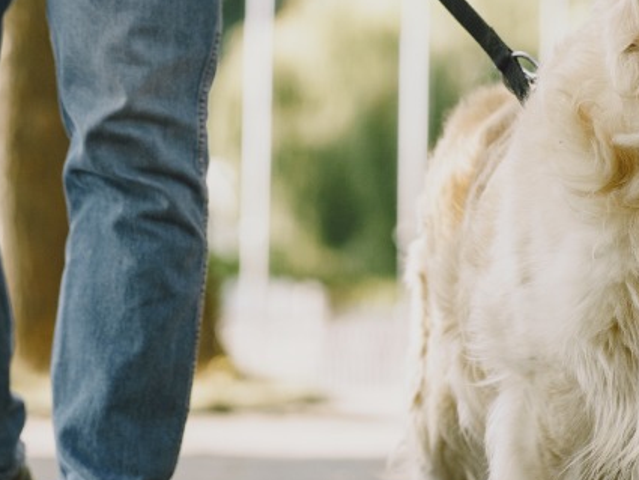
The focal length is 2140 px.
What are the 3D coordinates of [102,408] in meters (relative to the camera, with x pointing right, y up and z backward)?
(-0.32, -0.25, -3.19)

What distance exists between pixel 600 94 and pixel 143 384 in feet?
2.73

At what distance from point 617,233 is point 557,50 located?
562 mm

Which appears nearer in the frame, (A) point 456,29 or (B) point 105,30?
(B) point 105,30

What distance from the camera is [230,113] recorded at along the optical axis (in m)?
29.8

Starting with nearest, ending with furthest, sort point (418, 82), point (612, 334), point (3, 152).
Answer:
point (612, 334) < point (3, 152) < point (418, 82)

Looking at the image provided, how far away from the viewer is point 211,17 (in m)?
3.35

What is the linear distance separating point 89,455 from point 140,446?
79 mm

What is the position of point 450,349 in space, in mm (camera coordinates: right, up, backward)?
(227, -191, -3724)

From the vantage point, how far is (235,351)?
90.8ft

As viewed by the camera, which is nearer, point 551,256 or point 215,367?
point 551,256

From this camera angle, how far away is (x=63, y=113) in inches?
134

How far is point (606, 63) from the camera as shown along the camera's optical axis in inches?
131

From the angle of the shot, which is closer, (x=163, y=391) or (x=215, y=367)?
(x=163, y=391)

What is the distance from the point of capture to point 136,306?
3209 mm

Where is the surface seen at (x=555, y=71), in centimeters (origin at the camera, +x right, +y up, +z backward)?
(38, 27, -344)

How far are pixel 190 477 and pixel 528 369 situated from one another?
4.99m

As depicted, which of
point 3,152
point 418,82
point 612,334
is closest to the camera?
point 612,334

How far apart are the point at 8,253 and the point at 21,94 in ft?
2.94

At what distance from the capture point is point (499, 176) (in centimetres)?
344

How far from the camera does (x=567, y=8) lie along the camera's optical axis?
97.2 ft

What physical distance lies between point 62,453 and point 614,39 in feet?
3.51

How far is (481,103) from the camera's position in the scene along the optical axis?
4.15 m
